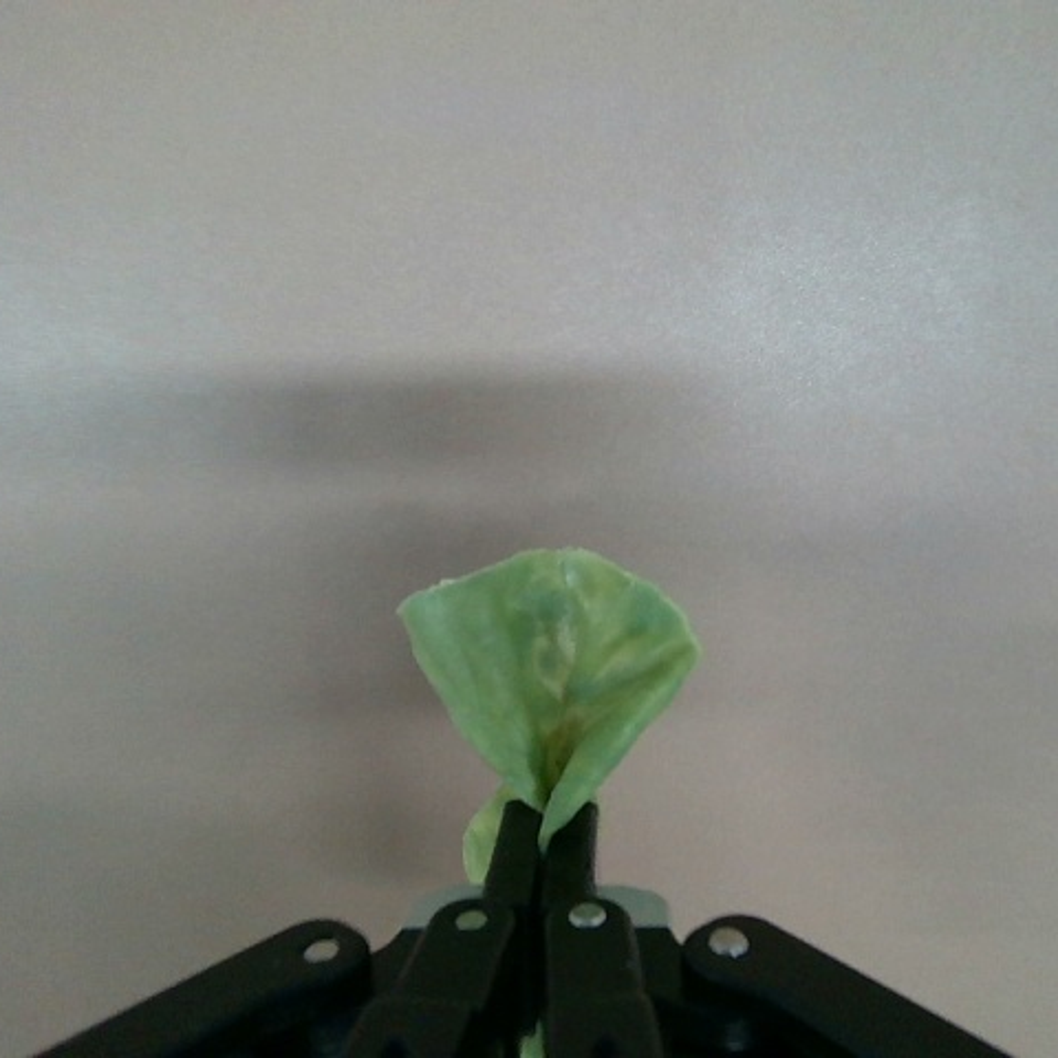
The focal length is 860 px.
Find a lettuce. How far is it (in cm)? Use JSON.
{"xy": [549, 651], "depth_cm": 15.0}
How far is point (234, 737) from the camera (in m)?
0.309
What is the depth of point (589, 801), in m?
0.156
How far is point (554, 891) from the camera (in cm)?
12.7
